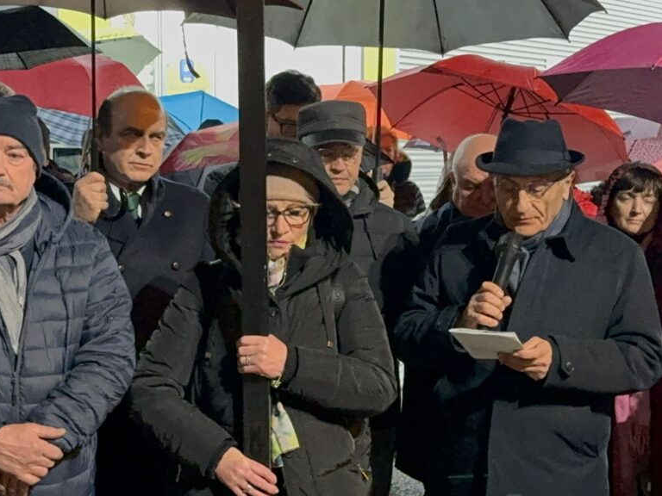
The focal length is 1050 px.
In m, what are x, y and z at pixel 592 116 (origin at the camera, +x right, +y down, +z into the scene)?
(1.55, -0.78, 6.24)

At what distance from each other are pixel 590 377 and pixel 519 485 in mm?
402

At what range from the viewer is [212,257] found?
3.88 m

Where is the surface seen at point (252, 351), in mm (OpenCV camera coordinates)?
(-198, 263, 2663)

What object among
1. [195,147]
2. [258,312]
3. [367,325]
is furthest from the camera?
[195,147]

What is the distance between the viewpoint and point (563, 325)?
3315mm

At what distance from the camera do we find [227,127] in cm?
583

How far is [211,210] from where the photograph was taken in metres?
3.11

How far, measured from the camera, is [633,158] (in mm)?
10930

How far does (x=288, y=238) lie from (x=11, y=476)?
3.34 feet

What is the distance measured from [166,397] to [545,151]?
1.44 metres

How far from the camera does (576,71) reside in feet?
14.0

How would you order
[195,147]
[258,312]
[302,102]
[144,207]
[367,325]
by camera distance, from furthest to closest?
[195,147] > [302,102] > [144,207] > [367,325] > [258,312]

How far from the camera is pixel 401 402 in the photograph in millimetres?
4226

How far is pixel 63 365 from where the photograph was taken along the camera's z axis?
3045 millimetres

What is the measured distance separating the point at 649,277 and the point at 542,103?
2.93 m

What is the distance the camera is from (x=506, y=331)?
330 cm

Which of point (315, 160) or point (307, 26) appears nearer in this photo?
point (315, 160)

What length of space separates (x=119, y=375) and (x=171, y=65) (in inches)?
472

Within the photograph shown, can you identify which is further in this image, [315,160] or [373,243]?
[373,243]

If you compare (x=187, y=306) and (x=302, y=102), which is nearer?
(x=187, y=306)

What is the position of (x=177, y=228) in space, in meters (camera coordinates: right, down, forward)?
(-0.56, -0.07, 3.85)

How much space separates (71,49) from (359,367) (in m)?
3.33
